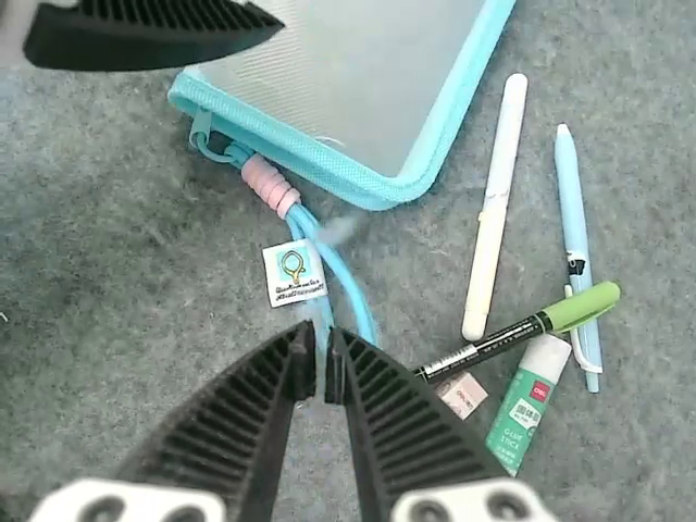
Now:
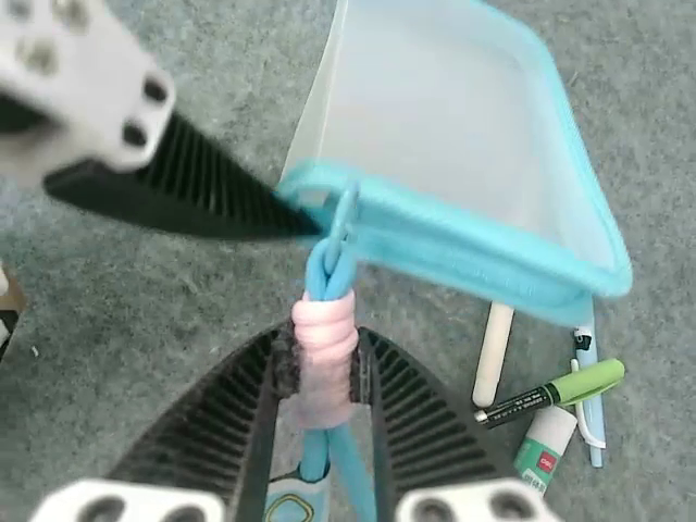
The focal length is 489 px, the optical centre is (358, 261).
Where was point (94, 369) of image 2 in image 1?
[67, 330]
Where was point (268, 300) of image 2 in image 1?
[241, 247]
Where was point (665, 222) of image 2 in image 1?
[664, 131]
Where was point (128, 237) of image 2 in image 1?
[87, 192]
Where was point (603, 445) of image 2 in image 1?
[599, 370]
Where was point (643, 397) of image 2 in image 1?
[641, 318]
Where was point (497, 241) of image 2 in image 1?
moved
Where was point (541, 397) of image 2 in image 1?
[532, 326]
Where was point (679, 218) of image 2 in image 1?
[680, 125]
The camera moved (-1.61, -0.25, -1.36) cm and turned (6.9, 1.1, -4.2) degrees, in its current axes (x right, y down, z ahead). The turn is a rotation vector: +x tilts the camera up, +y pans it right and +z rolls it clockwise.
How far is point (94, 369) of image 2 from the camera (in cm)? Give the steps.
Match in image 1: (67, 330)
Lens distortion: small
Without the rotation = (67, 330) rotated by (-6.9, -1.1, 4.2) degrees = (41, 370)
Disparity in x = 41 - 94 = -53 px
Pixels from centre = 41 - 358 = -317 px
Depth = (focal length * move right - pixels from centre * move ahead) / disparity = (489 * (-1.61) - (-317) * (-1.36)) / (-53) = (-787.29 - 431.12) / (-53) = -1218.41 / (-53) = 23.0 cm
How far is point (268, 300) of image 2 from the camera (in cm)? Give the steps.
Match in image 1: (241, 247)
Lens distortion: small
Without the rotation = (241, 247) rotated by (-6.9, -1.1, 4.2) degrees = (230, 297)
Disparity in x = 230 - 268 = -38 px
Pixels from centre = 230 - 358 = -128 px
Depth = (focal length * move right - pixels from centre * move ahead) / disparity = (489 * (-1.61) - (-128) * (-1.36)) / (-38) = (-787.29 - 174.08) / (-38) = -961.37 / (-38) = 25.3 cm
